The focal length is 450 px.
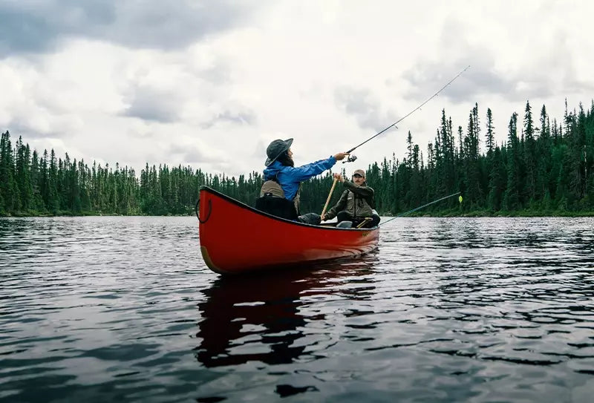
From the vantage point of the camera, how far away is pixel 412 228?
3741cm

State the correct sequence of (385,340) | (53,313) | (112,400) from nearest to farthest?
1. (112,400)
2. (385,340)
3. (53,313)

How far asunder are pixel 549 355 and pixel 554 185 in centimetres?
8639

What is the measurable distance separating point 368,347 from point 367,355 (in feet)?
0.85

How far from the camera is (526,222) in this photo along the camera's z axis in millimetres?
46500

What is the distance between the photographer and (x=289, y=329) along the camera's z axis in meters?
5.36

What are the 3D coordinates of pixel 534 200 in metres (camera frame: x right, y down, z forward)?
(41.45, -0.26, 77.88)

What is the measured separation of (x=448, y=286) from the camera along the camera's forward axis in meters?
8.19

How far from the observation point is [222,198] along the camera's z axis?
8305 mm

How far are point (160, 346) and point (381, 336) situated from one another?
7.91 ft

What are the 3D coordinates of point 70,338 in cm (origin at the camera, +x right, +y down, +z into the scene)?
(-260, 157, 511)

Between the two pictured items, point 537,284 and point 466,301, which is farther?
point 537,284

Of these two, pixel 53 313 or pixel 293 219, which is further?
pixel 293 219

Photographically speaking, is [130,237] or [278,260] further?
[130,237]

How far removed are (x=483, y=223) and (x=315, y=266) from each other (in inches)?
1607

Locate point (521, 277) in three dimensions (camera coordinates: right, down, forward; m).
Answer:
(4.66, 1.59, 9.24)

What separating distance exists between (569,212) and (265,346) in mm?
74135

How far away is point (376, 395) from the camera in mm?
3438

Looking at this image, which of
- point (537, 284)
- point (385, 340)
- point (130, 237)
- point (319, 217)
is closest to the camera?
point (385, 340)

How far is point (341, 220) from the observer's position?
1509 cm

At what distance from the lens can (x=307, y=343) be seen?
15.6 ft

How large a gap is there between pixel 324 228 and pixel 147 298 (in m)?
4.81

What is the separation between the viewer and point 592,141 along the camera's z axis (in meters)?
77.1
